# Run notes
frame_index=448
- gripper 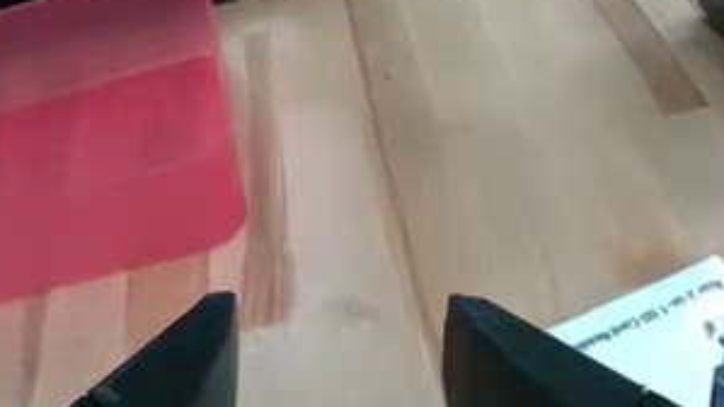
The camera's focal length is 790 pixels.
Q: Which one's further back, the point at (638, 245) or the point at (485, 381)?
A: The point at (638, 245).
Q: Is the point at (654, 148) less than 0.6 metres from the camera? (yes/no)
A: Yes.
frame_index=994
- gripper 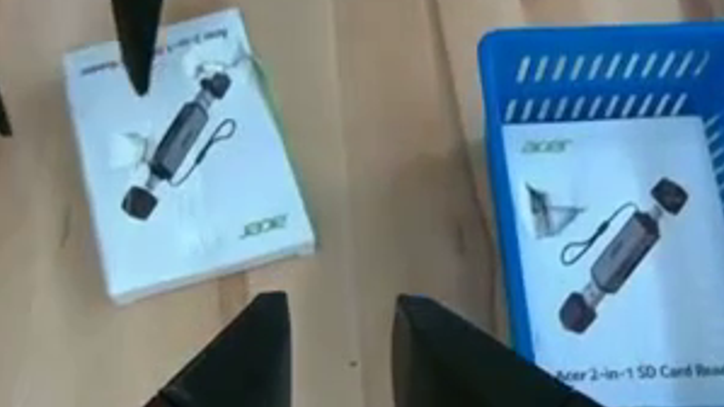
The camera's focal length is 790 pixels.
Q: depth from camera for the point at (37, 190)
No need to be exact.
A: 0.33 metres.
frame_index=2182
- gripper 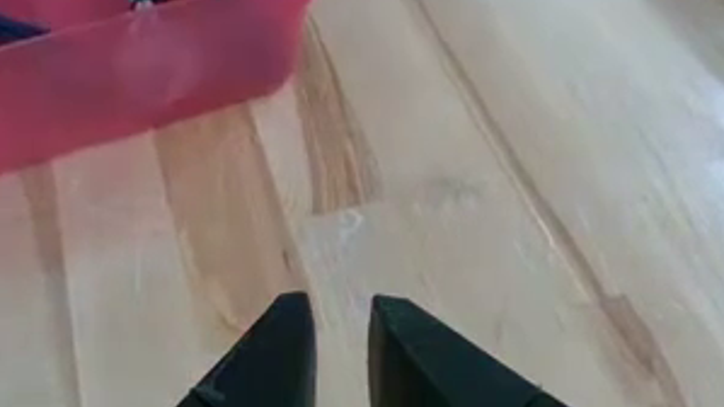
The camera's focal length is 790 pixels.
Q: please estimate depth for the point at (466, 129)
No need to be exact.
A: 0.35 metres.
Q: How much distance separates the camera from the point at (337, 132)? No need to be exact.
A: 0.34 metres.
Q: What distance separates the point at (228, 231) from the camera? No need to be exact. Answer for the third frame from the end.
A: 0.40 metres.
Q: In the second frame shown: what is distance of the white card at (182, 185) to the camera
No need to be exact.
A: 0.32 metres.
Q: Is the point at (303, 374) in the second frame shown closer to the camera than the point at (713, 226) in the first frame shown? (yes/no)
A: Yes.
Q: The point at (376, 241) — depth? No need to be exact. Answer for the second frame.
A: 0.33 metres.
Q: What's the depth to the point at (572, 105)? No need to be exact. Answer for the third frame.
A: 0.36 metres.
